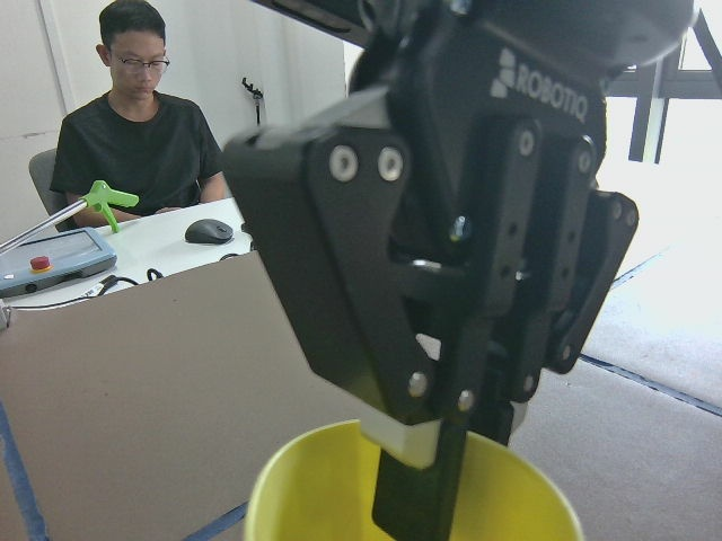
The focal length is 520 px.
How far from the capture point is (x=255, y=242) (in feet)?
0.341

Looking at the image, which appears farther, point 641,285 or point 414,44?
point 641,285

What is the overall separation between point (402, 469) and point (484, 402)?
0.102 ft

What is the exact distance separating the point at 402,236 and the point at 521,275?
0.123ft

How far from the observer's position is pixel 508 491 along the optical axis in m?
0.135

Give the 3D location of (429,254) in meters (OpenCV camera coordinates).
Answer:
(0.015, -0.004, 0.113)

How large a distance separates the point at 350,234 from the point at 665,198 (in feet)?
3.079

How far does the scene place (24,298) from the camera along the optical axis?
0.862m

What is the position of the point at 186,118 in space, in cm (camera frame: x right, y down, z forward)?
(-57.2, -50.6, 171.6)

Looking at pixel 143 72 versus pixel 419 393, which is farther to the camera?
pixel 143 72

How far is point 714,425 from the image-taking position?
35.9 centimetres

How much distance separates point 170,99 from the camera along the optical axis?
1.716 meters

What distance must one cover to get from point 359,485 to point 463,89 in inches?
4.20

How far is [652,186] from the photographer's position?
3.123ft

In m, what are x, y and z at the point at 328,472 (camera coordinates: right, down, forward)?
(-0.009, 0.054, 0.143)

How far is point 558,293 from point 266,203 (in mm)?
81

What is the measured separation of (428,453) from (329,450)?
1.30 inches

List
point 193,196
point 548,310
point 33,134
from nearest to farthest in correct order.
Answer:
point 548,310 < point 193,196 < point 33,134

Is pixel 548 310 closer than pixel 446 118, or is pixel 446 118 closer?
pixel 446 118

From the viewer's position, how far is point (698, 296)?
1.762ft

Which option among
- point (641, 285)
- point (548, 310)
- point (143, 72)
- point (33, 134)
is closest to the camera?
point (548, 310)

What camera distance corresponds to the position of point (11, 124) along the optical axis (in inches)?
82.76

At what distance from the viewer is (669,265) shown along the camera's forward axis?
0.618m
